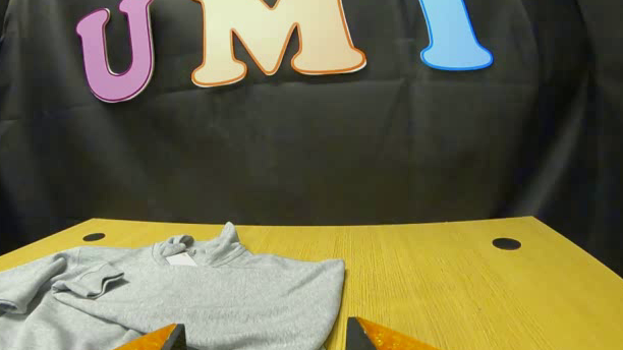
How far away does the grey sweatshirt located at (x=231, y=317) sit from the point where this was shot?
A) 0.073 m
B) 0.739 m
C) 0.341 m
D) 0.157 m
C
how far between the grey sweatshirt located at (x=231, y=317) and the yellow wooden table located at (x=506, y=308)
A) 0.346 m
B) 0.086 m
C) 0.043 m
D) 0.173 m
A
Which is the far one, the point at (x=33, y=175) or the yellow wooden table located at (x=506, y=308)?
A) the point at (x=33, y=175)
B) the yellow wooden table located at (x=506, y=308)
A
